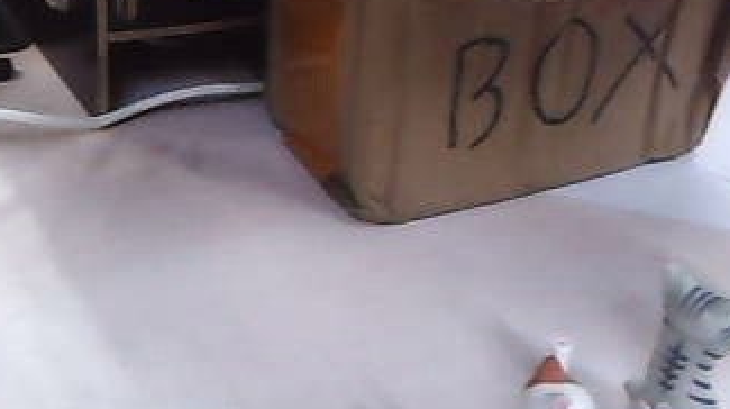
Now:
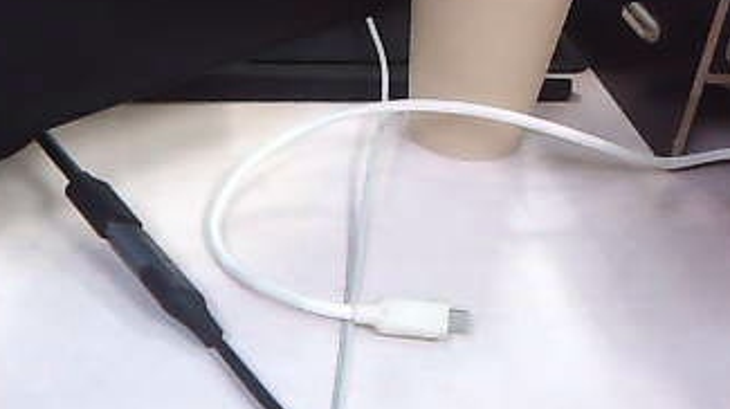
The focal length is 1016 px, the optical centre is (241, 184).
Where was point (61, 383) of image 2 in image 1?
out of view
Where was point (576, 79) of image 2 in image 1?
[17, 57]
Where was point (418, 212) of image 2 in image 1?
out of view
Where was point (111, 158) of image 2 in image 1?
out of view
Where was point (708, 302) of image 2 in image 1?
[130, 243]
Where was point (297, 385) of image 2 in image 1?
out of view
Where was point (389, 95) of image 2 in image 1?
out of view
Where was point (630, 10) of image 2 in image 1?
out of view
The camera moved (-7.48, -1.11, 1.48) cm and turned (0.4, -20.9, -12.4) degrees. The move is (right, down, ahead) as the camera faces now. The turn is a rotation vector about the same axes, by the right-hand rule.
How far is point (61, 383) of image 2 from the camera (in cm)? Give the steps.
Match in image 1: out of view, so can't triangulate
Depth ≈ 32.7 cm
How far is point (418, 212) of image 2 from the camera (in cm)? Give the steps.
Match in image 1: out of view, so can't triangulate
Depth ≈ 41.7 cm
